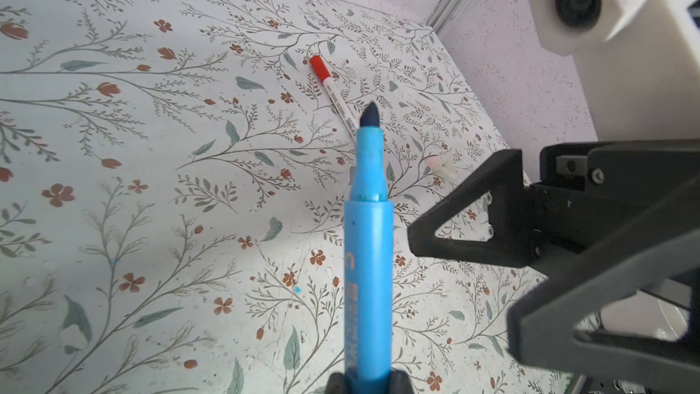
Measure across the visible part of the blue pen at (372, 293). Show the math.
Real span ≈ 1.4 cm
Opposite edges: (344, 293), (392, 293)
Span in the image = 392 − 344 = 48 px
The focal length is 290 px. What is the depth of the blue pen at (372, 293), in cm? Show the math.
Distance from the camera = focal length × real span / span in the image = 290 × 1.4 / 48 = 8.5 cm
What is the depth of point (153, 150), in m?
0.258
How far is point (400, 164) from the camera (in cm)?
42.9
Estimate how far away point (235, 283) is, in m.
0.245
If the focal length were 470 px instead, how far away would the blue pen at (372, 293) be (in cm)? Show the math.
Distance from the camera = focal length × real span / span in the image = 470 × 1.4 / 48 = 13.7 cm
